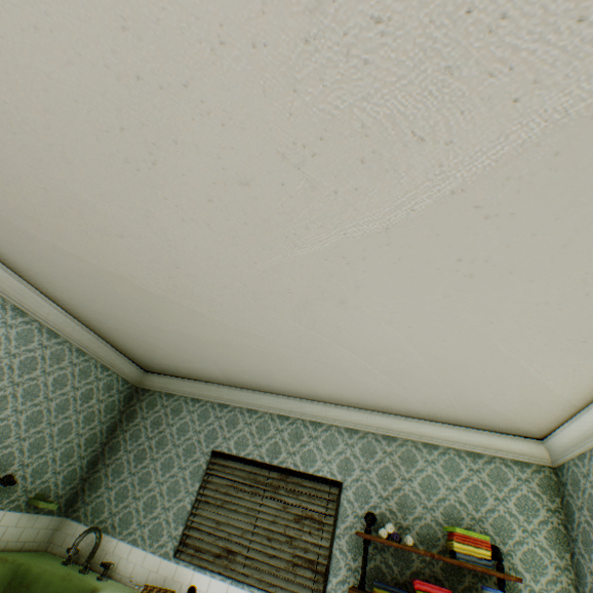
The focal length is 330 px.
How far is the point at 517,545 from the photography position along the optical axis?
312 cm

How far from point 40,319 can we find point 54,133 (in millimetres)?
2744

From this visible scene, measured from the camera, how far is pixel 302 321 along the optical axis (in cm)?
278

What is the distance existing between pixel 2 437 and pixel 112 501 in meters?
1.54

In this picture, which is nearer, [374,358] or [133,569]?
[374,358]

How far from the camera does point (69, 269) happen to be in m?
3.09

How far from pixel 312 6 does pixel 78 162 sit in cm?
160

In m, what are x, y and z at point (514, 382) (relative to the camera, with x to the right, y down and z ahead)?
(1.82, 0.72, 2.70)

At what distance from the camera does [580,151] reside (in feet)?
4.06

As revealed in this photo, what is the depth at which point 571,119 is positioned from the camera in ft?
3.82

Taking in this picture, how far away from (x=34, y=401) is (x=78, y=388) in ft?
1.73

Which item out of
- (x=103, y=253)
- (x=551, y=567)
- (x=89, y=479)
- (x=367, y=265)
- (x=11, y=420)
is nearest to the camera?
(x=367, y=265)

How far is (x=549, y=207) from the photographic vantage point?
144 centimetres

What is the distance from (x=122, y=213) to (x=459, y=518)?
418 cm

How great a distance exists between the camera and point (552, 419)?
3060 millimetres

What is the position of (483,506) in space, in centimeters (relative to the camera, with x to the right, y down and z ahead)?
(195, 218, 335)

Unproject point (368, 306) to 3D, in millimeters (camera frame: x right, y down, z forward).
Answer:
(527, 73, 2368)

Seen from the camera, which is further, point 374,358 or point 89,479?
point 89,479

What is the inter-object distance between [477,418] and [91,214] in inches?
159

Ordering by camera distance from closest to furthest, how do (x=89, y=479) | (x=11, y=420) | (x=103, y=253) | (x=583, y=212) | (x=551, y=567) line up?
(x=583, y=212) < (x=103, y=253) < (x=551, y=567) < (x=11, y=420) < (x=89, y=479)

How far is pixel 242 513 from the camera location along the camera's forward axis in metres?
3.86

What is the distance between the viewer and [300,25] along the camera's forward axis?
3.80 feet

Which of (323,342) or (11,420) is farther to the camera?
(11,420)
